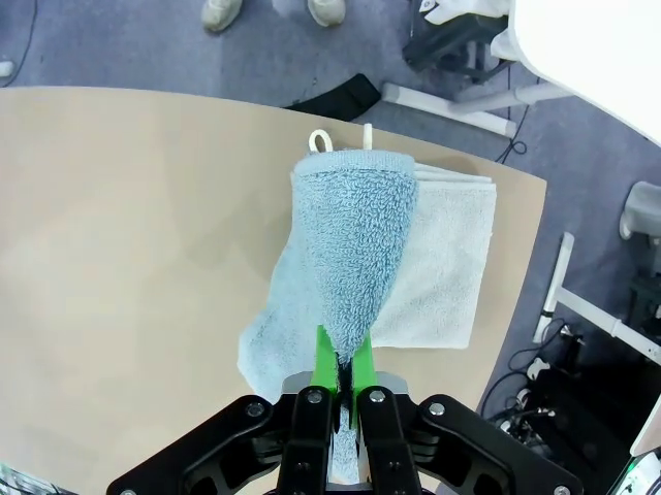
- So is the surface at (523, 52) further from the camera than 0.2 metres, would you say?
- Yes
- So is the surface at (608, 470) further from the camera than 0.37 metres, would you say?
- Yes
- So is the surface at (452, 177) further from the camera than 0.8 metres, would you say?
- No
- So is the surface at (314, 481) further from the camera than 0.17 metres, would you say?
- No
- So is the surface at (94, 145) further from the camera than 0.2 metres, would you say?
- Yes
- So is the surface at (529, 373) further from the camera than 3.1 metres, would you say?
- No
